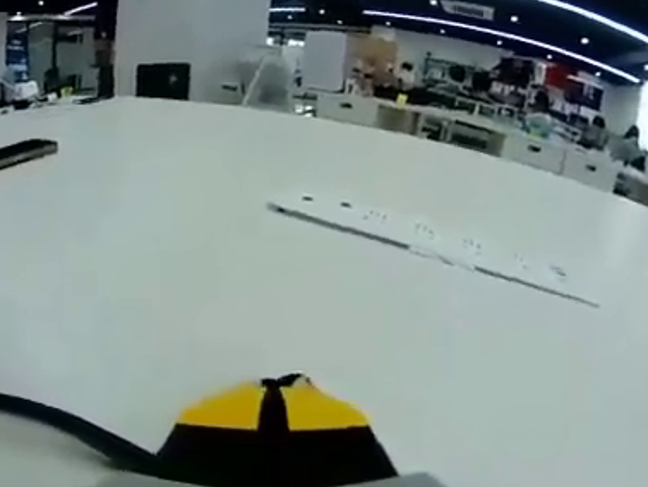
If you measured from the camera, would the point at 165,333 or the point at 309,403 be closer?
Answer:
point at 309,403
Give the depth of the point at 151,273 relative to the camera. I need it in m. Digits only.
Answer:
0.19
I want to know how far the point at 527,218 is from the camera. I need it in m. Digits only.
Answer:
0.37
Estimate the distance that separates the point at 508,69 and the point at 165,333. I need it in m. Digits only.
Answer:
4.93
